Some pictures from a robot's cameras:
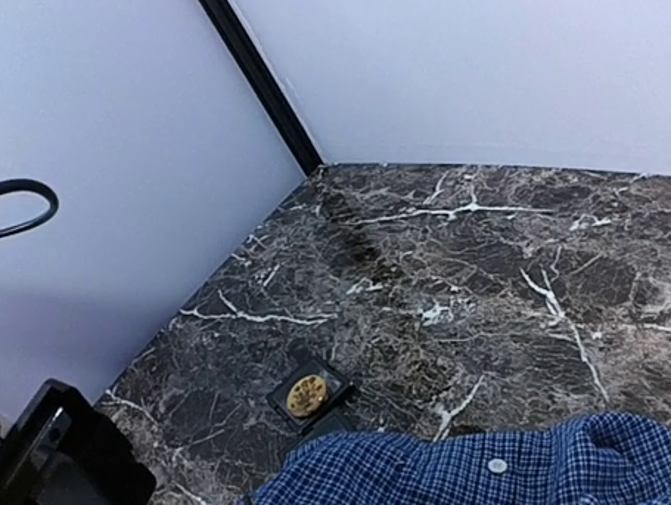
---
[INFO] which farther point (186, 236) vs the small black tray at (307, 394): Point (186, 236)
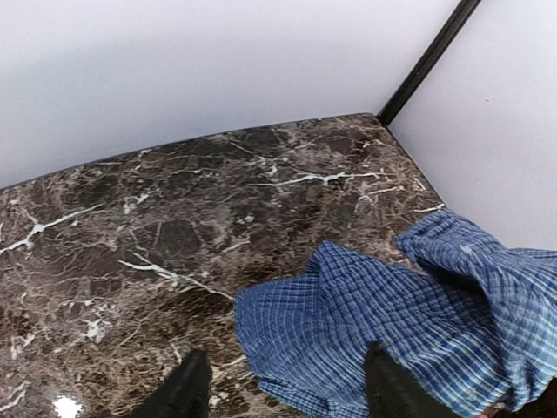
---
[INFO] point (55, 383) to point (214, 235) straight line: 0.289 m
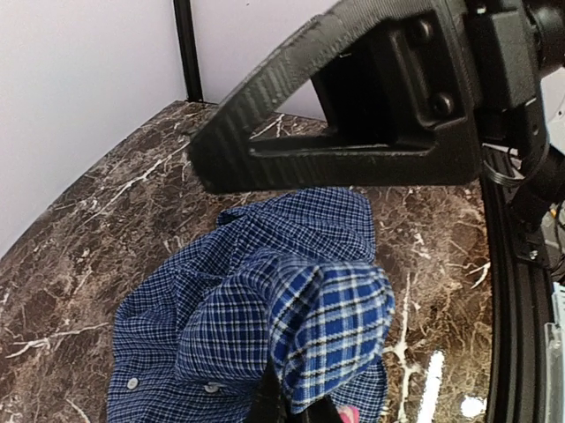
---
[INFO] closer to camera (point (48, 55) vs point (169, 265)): Point (169, 265)
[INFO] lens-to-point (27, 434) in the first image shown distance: 0.152 m
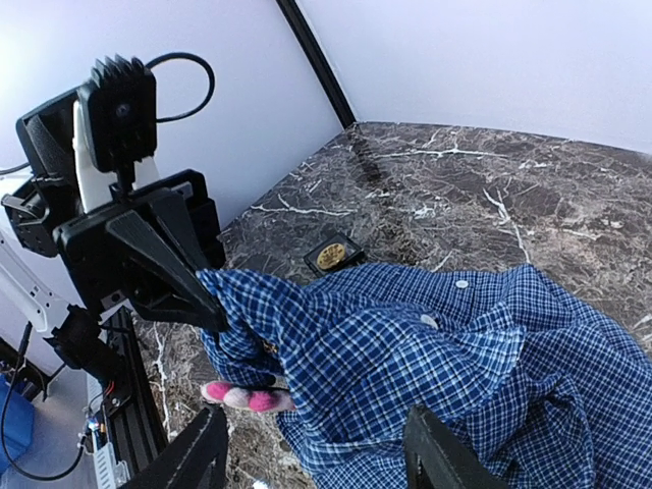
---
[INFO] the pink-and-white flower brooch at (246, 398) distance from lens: 0.176 m
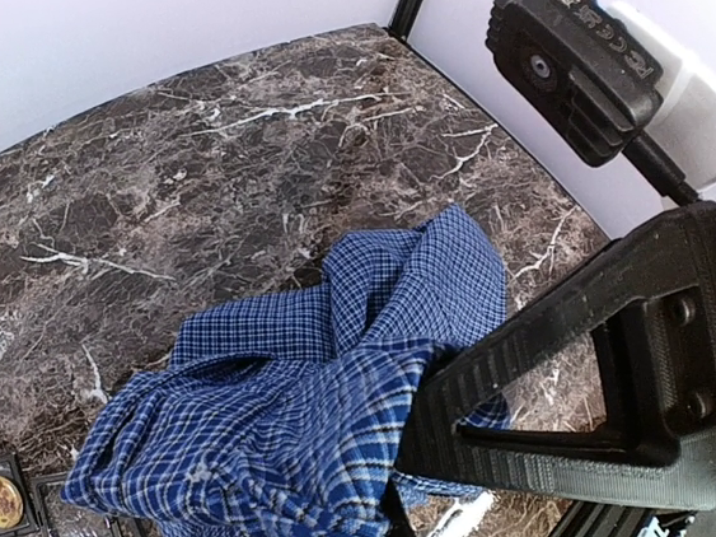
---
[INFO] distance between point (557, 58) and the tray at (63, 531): 0.421 m
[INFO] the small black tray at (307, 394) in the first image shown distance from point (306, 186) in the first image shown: 0.452 m
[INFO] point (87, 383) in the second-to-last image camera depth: 0.541 m
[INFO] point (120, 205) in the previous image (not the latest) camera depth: 0.177 m
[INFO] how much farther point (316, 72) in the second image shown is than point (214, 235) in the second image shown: 0.100 m
